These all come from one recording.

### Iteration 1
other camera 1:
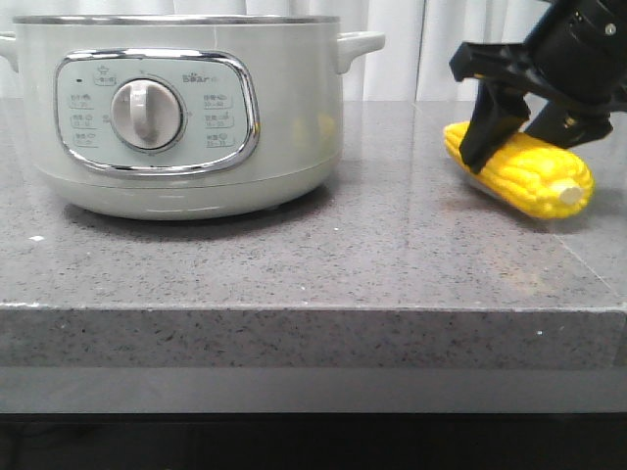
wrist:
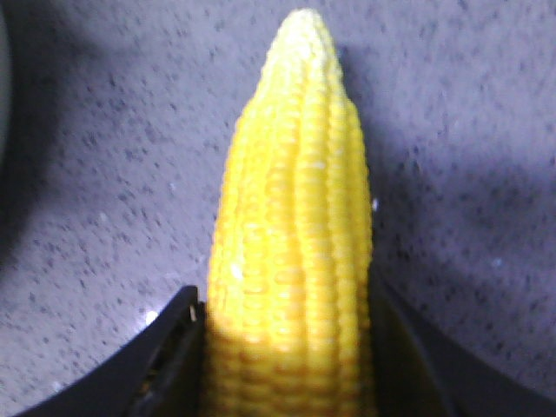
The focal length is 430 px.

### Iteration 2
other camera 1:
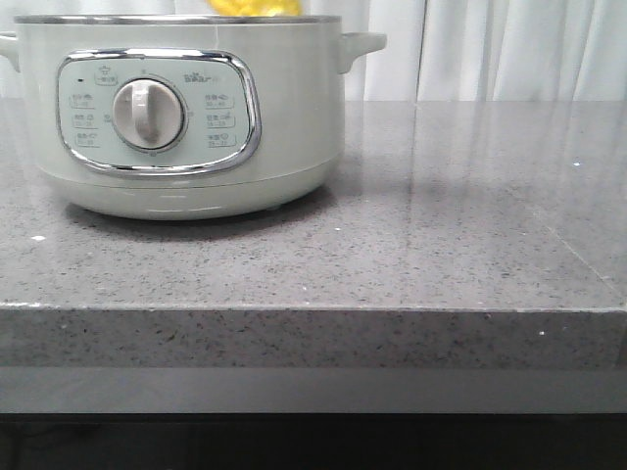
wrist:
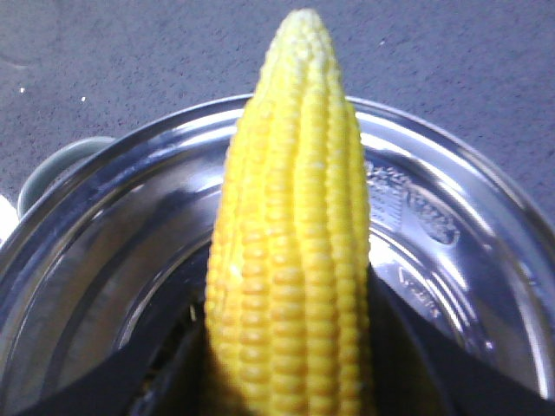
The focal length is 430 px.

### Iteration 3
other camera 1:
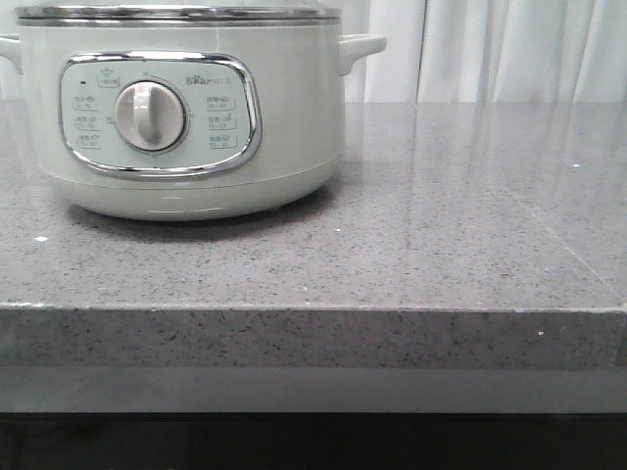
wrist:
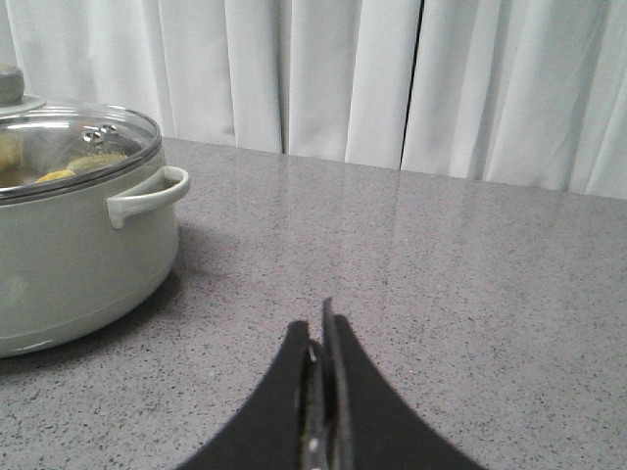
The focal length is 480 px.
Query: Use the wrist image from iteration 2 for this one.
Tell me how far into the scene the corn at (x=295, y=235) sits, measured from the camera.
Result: about 3.9 in
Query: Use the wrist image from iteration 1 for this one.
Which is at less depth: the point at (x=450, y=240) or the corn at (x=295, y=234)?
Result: the corn at (x=295, y=234)
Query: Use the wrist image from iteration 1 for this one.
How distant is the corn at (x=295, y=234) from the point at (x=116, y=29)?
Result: about 5.9 in
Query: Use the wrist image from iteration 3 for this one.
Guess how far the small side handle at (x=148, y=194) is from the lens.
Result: about 14.6 in
